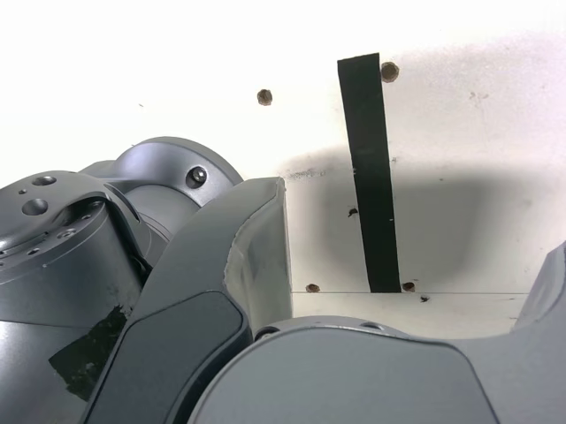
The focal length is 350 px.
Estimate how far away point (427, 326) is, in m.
0.239
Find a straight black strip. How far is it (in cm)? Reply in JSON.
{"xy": [358, 72], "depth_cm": 16.9}
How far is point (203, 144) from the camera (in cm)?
20.9
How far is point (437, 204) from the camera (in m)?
0.193
